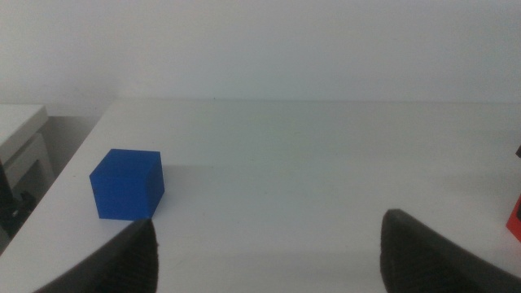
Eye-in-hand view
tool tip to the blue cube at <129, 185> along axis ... 21 cm
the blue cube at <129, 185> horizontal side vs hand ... left
